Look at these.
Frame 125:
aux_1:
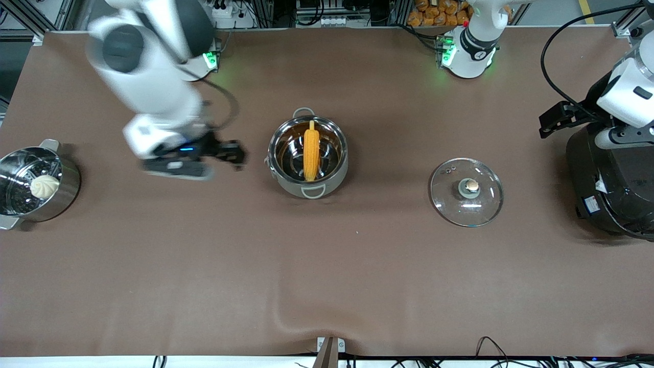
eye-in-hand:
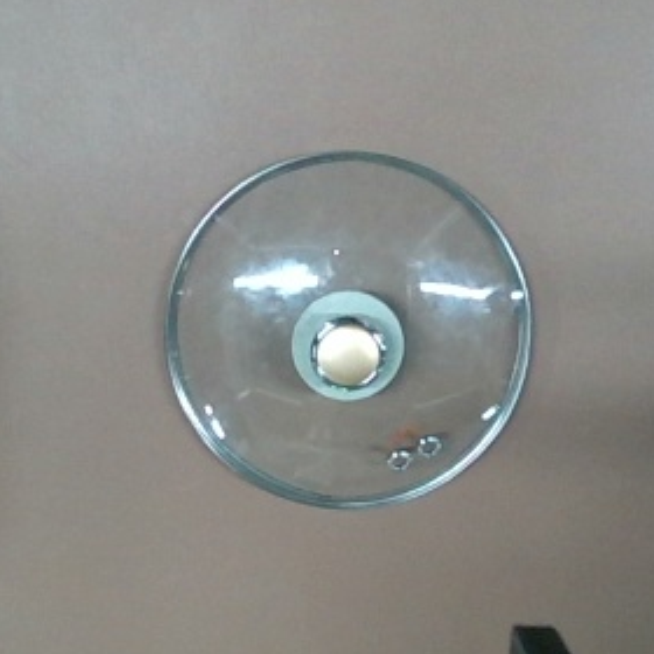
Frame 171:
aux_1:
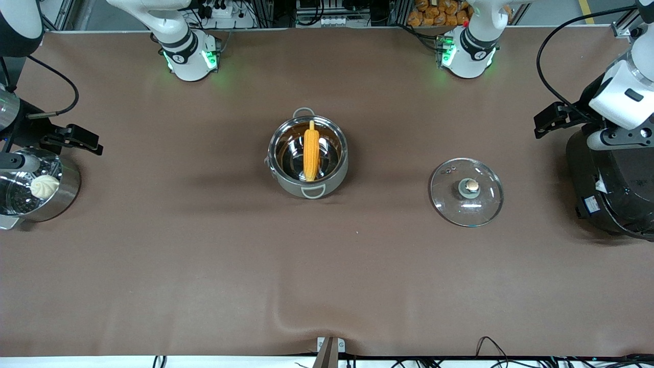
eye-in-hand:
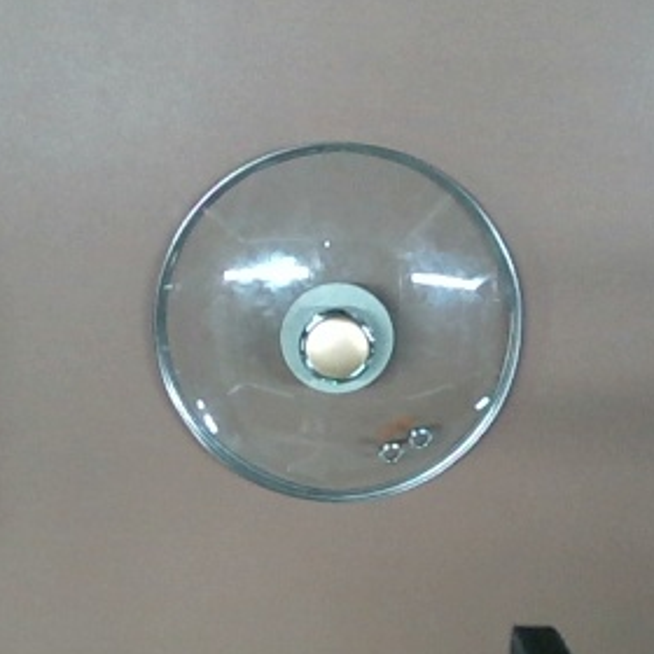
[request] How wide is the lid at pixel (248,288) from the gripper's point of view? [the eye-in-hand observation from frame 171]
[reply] 24.2 cm
